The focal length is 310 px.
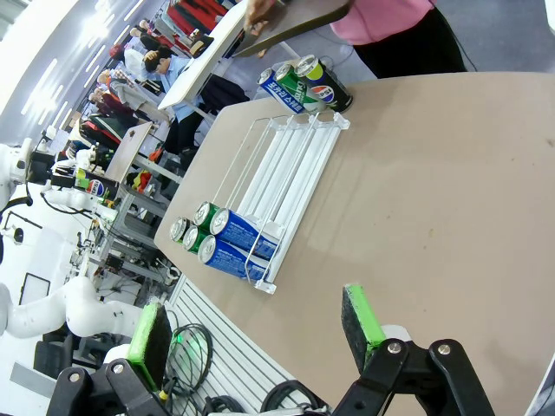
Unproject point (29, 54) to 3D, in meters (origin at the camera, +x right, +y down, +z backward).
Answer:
(-3.606, -2.351, -3.079)

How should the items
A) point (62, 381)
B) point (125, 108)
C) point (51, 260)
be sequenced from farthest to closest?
point (125, 108)
point (51, 260)
point (62, 381)

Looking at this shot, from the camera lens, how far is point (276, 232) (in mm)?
619

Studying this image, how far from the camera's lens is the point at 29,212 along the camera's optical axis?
2277 millimetres

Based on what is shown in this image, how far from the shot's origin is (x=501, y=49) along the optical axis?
4.289 ft

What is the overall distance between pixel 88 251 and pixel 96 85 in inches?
117.89

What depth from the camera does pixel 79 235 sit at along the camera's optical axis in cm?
267.5

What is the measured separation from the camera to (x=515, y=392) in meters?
0.238

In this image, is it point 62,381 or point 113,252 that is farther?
point 113,252

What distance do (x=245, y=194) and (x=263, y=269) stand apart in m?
0.264

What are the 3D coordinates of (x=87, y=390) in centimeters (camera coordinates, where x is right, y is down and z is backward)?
(-6.2, 5.7, -7.8)

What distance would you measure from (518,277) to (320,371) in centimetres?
31.0

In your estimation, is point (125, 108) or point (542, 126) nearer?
point (542, 126)

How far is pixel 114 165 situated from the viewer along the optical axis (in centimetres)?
261.6

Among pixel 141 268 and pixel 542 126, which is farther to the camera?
pixel 141 268

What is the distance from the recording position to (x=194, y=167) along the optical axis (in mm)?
1127

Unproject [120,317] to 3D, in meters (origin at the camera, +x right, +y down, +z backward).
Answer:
(-0.499, 0.323, -0.881)

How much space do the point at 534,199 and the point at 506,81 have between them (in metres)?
0.223

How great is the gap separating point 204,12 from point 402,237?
10.692ft

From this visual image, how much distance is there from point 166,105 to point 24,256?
1.736m

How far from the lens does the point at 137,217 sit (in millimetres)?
3064

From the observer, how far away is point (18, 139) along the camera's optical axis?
11.494ft

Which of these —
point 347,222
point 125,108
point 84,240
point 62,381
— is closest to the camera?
point 62,381
